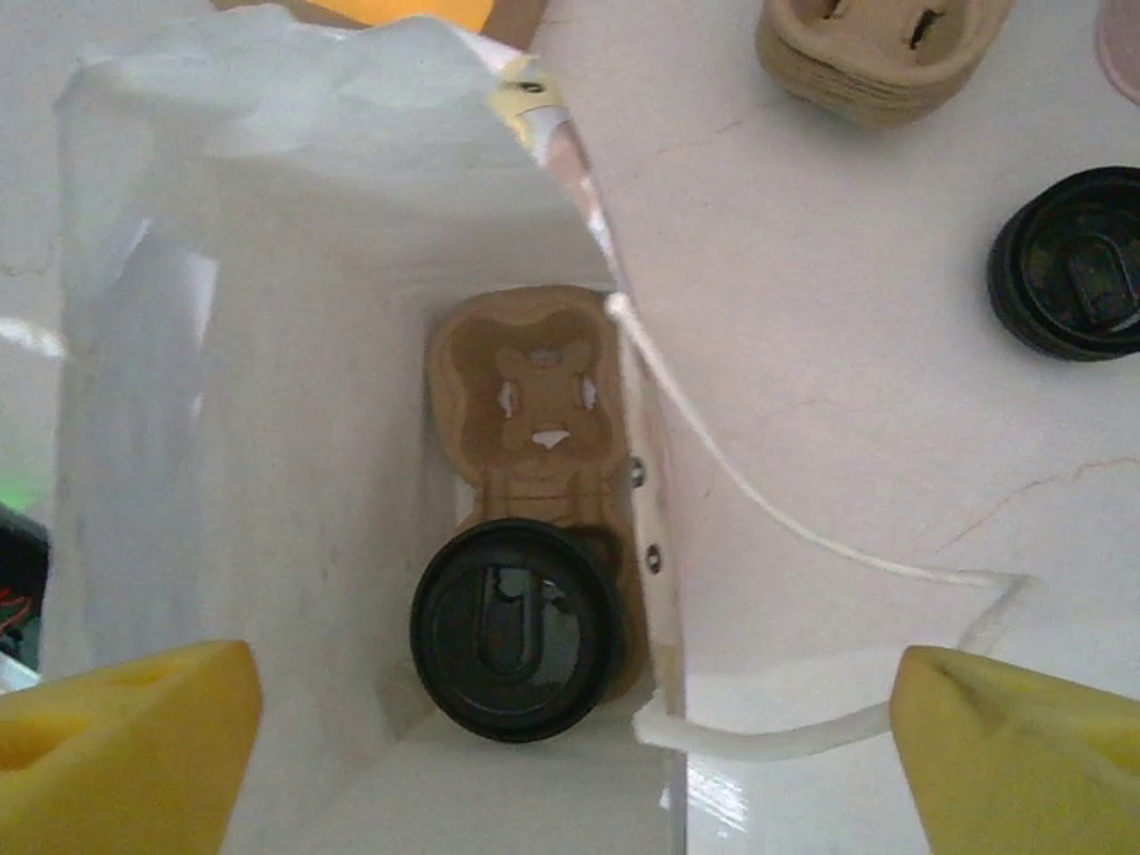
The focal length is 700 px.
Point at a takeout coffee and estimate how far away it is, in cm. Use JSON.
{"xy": [519, 627], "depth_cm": 27.7}
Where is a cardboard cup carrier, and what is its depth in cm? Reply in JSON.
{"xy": [537, 401], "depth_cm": 40.4}
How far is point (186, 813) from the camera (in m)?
0.079
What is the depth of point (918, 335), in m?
0.377
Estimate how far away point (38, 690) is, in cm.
7.5
